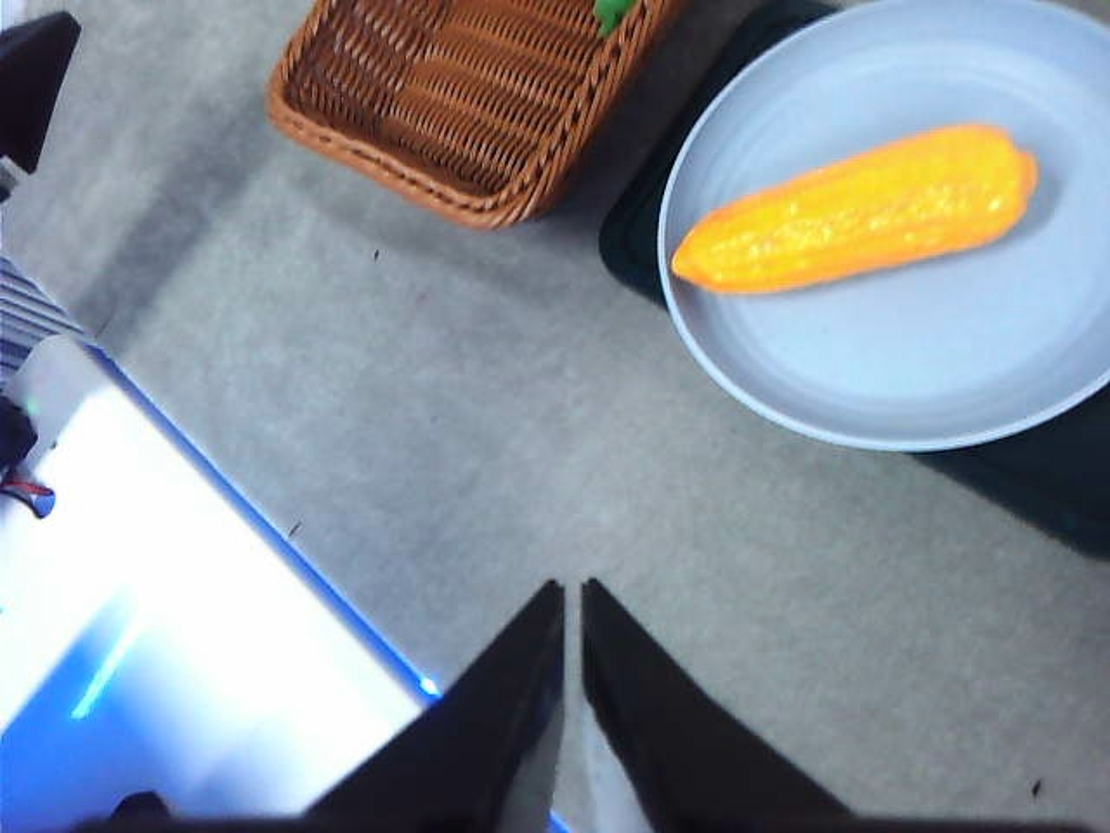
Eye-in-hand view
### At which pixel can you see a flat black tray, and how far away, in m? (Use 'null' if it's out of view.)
(1039, 469), 0.294 m

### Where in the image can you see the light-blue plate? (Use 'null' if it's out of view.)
(901, 373)

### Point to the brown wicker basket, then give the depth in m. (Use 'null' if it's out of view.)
(469, 87), 0.446 m

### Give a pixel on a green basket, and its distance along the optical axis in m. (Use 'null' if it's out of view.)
null

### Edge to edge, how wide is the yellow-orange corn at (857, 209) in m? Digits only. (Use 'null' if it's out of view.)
0.044

